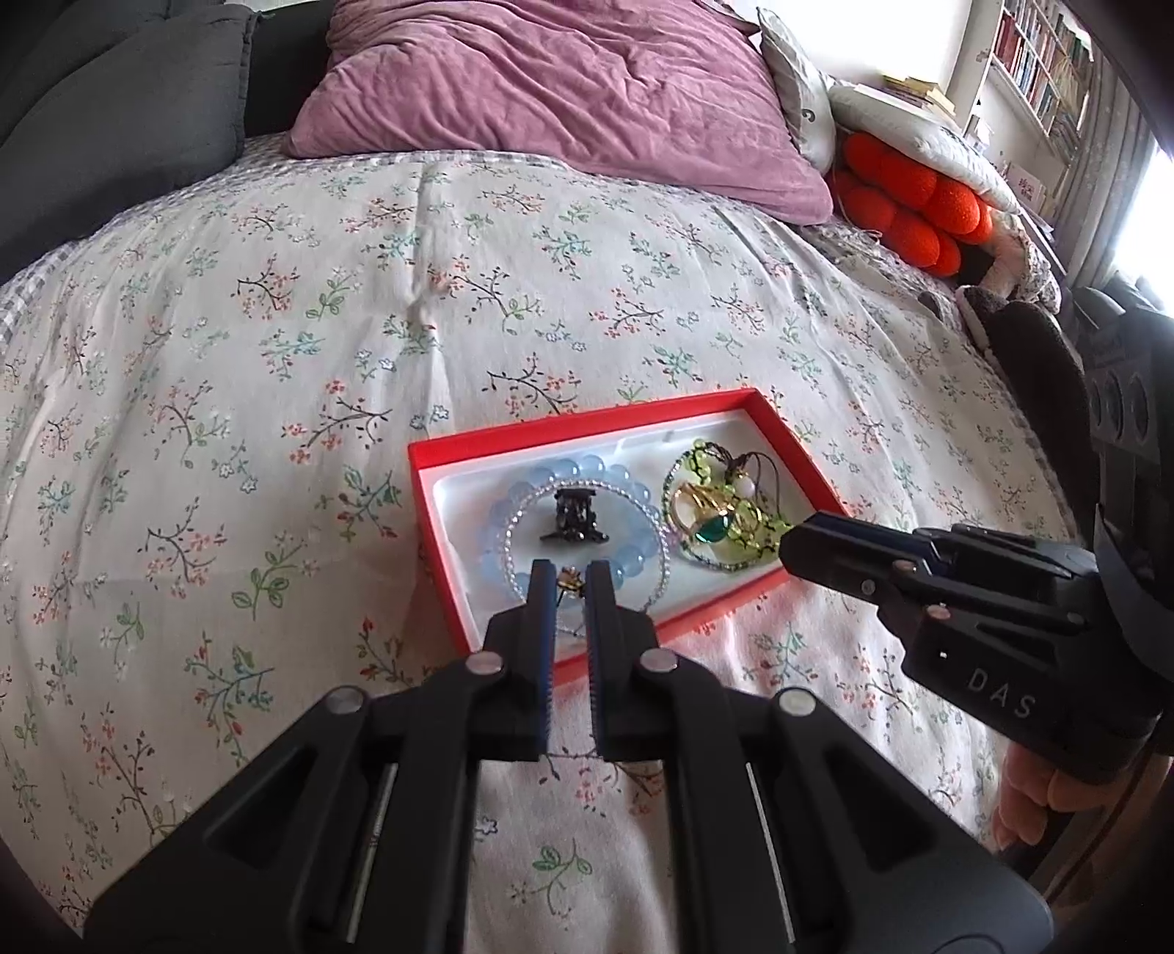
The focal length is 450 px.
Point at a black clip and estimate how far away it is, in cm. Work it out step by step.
Location: (577, 518)
Edges: (575, 542), (576, 488)
Size in pixels = sqrt((576 - 575)**2 + (542 - 488)**2) = 54 px
Physical size ~ 2.0 cm
Depth = focal length * physical size / size in pixels = 450 * 2.0 / 54 = 16.7 cm
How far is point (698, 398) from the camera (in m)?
0.209
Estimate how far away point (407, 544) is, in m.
0.187
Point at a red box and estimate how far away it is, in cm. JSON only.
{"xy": [514, 439], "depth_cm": 17.8}
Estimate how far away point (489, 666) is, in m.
0.077
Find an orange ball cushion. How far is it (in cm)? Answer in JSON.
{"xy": [914, 199], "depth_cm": 55.7}
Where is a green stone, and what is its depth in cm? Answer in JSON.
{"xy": [709, 529], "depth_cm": 17.6}
